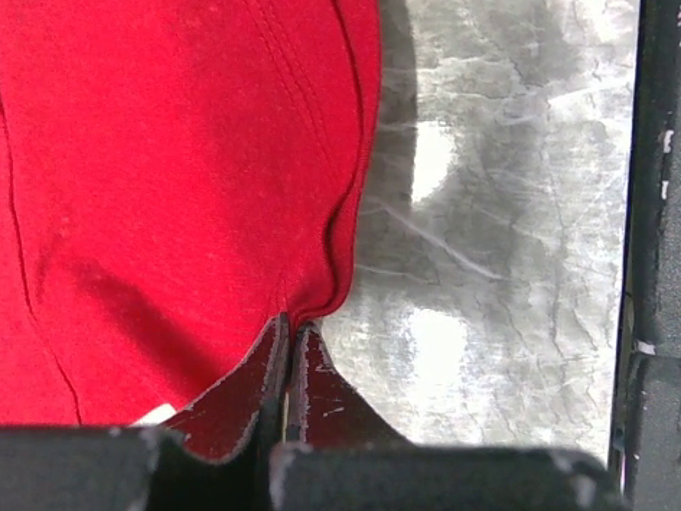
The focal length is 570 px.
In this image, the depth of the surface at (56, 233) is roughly 8.0 in.
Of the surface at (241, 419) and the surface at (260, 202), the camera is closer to the surface at (241, 419).
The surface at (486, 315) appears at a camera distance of 6.3 in.
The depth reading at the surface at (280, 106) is 6.3 in.
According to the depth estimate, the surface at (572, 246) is 5.7 in from the camera.
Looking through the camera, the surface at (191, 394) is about 7.8 in away.
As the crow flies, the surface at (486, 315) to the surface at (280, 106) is 3.3 in.
